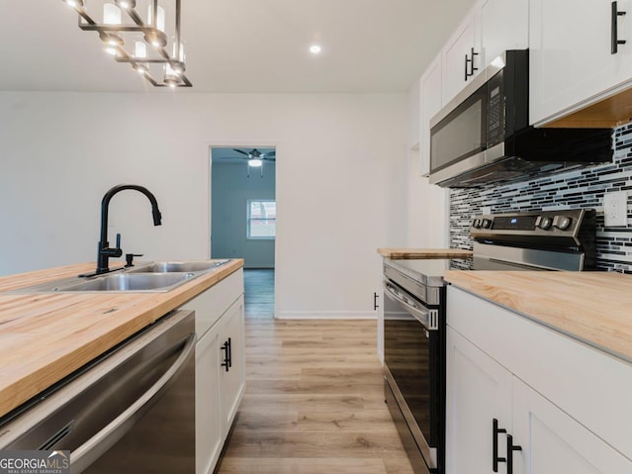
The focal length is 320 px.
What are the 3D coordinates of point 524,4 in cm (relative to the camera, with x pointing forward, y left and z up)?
(118, -78, 87)

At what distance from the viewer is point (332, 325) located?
11.6 feet

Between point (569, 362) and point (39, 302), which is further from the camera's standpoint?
point (39, 302)

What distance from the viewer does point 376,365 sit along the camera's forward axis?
2465mm

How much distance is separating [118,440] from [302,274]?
3222mm

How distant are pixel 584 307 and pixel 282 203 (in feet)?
10.9

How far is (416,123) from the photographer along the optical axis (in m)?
3.45

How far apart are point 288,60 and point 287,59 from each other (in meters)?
0.02

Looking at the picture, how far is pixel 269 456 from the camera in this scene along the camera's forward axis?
58.8 inches

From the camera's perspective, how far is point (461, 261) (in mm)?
1796

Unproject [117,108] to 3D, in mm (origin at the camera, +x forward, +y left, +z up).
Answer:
(3737, 2354, 1522)

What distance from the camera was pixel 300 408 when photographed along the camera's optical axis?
6.19ft

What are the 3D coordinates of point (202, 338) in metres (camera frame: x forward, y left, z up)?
(1.14, 0.41, -0.37)

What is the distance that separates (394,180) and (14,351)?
365 centimetres

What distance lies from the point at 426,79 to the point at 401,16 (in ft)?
1.96

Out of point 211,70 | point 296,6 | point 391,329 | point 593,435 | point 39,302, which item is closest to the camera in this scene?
point 593,435

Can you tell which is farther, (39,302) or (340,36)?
(340,36)

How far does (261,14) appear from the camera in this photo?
2.38 m

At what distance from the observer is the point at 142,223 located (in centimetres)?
379

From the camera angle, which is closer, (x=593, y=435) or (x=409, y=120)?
(x=593, y=435)

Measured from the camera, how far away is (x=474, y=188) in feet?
7.09

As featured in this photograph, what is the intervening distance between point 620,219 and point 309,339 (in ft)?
8.17

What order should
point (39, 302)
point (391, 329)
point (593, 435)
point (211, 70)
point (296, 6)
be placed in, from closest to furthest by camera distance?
1. point (593, 435)
2. point (39, 302)
3. point (391, 329)
4. point (296, 6)
5. point (211, 70)
